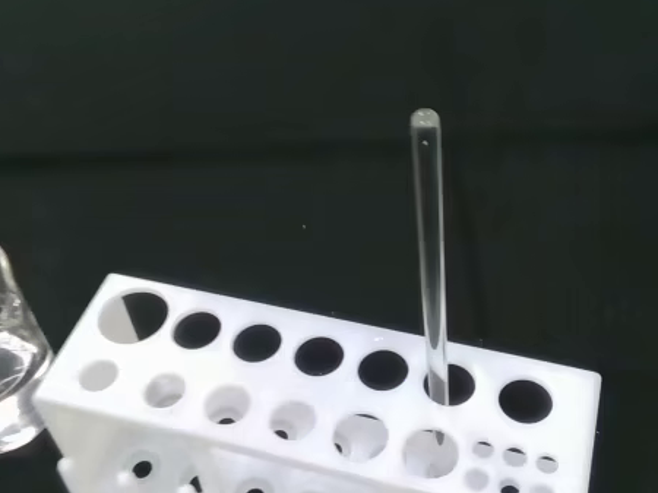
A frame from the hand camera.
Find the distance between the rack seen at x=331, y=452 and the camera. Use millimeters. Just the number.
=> 350
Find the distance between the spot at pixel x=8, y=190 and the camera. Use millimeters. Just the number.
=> 593
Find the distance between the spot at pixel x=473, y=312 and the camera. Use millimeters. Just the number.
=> 501
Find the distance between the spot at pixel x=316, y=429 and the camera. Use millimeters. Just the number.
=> 358
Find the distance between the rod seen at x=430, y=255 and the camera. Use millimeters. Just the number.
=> 286
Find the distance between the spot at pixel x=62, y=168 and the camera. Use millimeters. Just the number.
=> 603
